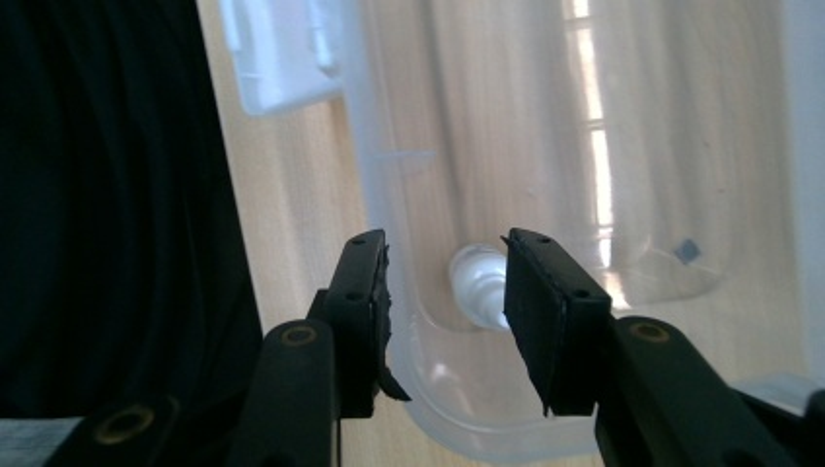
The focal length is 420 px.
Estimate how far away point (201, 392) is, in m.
0.306
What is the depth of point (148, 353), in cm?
25.8
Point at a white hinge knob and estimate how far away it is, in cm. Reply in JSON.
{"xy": [477, 283], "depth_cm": 22.6}
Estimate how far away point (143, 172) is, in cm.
22.5
